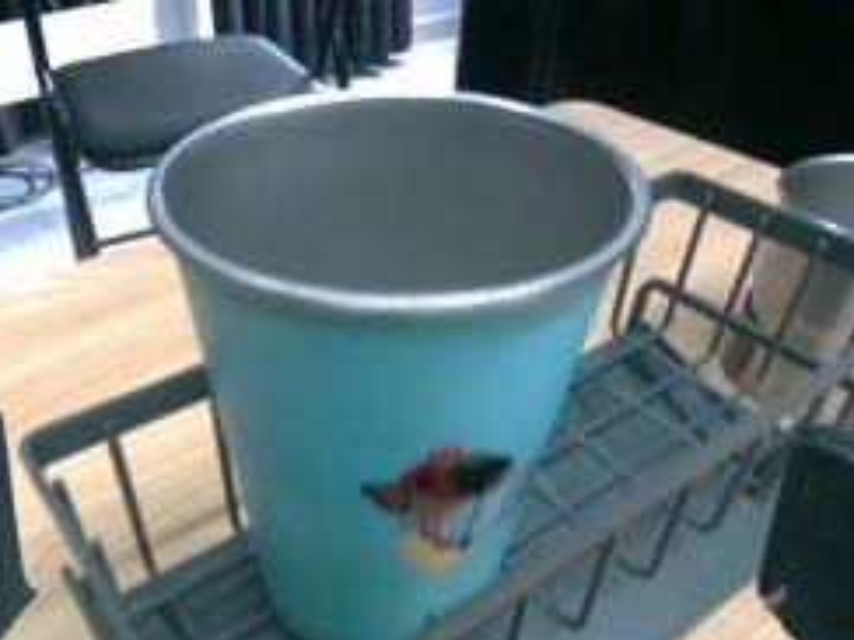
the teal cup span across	6.9 centimetres
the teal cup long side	10.1 centimetres
